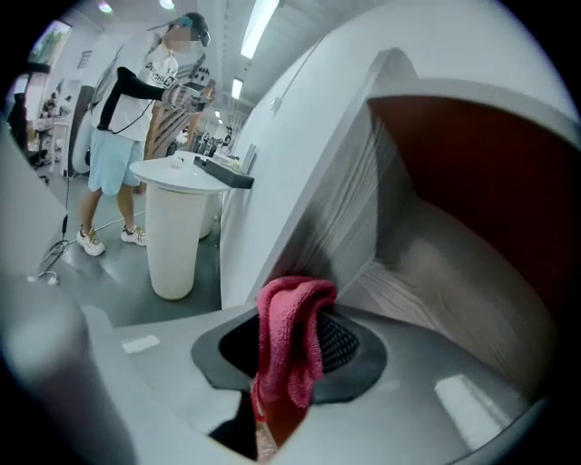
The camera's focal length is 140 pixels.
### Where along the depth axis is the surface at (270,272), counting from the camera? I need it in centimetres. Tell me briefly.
It's roughly 8.9 centimetres from the lens.

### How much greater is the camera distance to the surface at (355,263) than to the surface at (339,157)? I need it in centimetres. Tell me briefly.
About 7.2 centimetres further away.

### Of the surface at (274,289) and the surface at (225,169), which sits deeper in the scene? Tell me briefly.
That would be the surface at (225,169).

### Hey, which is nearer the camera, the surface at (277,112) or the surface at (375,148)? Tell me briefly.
The surface at (375,148) is closer to the camera.

